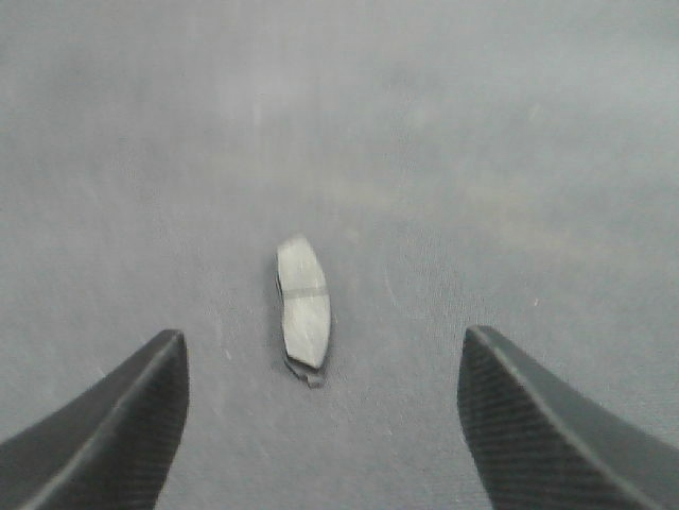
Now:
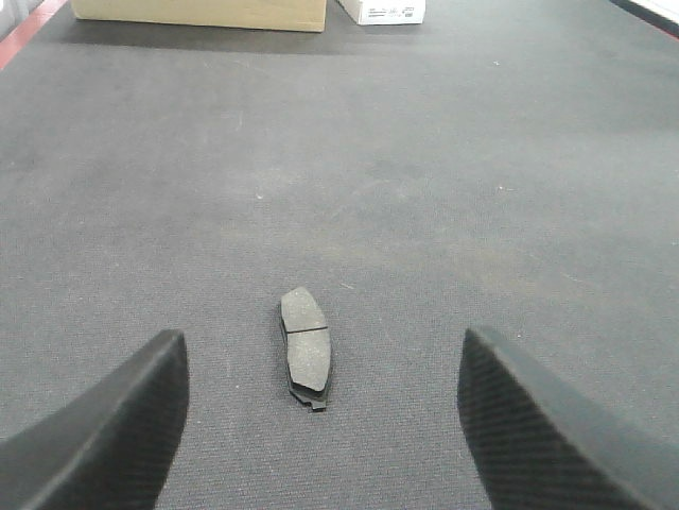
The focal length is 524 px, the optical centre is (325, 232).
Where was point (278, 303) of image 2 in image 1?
[274, 256]
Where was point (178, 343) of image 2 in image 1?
on the gripper
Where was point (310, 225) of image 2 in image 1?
[313, 155]
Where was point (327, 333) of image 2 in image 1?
[327, 297]
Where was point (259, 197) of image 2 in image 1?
[256, 112]
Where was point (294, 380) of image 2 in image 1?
[289, 353]
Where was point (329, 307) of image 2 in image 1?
[331, 259]
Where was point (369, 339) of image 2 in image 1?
[373, 302]
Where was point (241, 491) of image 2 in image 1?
[231, 475]
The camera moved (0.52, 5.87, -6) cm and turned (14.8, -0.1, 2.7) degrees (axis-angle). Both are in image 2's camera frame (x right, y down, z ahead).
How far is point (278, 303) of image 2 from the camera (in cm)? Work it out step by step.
Same point in image 1: (274, 256)
Lens distortion: small
Without the rotation = (274, 256) rotated by (-14.8, 0.1, -2.7) degrees = (277, 399)
Parallax in y = 399 - 303 = 96 px
Pixels from centre = 399 - 232 = 167 px
Depth = (focal length * move down - pixels from centre * move ahead) / parallax = (524 * 5.87 - 167 * (-6)) / 96 = (3075.88 - (-1002)) / 96 = 4077.88 / 96 = 42.5 cm
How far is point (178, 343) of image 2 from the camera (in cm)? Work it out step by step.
Same point in image 1: it moves with the camera, so can't triangulate
Depth ≈ 11.3 cm
